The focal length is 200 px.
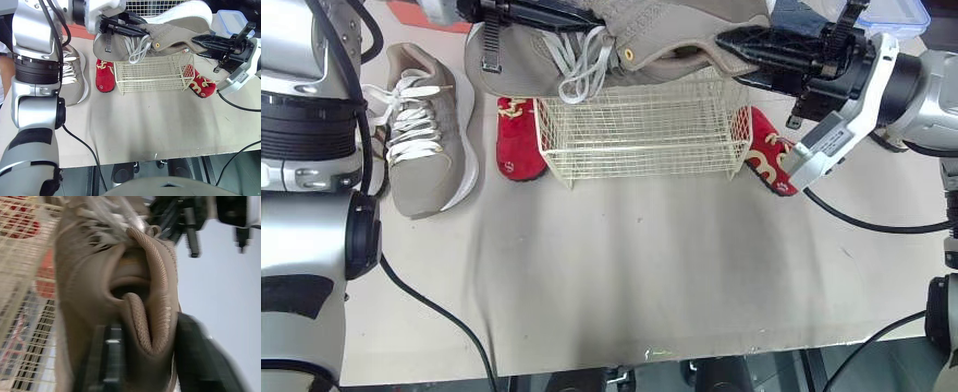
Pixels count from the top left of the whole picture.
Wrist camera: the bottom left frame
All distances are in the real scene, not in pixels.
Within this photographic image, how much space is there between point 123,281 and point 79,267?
0.03 metres

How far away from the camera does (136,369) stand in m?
0.08

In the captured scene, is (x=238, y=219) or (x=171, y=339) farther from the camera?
(x=238, y=219)

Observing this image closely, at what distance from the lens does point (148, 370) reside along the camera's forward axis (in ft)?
0.25

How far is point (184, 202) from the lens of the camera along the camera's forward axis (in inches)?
7.41

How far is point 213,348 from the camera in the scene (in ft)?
0.22

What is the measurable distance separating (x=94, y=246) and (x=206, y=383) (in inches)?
3.82

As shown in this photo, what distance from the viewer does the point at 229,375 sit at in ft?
0.20

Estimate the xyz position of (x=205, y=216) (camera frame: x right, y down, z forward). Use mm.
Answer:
(76, -79, 202)

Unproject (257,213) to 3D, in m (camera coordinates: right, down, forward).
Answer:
(0.117, -0.074, 0.182)

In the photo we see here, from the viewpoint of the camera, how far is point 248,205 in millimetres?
176

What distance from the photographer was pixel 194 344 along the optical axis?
0.07 metres

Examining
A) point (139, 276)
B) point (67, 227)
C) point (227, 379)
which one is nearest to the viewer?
point (227, 379)

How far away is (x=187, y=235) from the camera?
210 millimetres

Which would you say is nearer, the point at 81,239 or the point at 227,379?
the point at 227,379

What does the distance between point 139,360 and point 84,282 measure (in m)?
0.05

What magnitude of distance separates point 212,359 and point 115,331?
1.34 inches

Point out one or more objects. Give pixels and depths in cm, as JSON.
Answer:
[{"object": "heel collar", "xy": [143, 323], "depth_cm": 7.5}]
